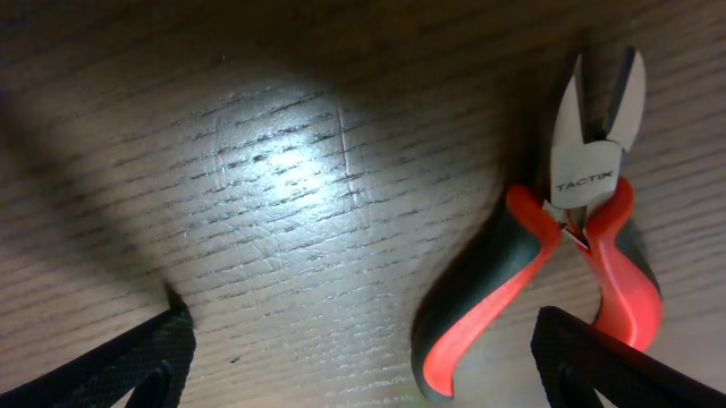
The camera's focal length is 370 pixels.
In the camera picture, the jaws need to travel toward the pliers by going up.
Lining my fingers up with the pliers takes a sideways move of five centimetres right.
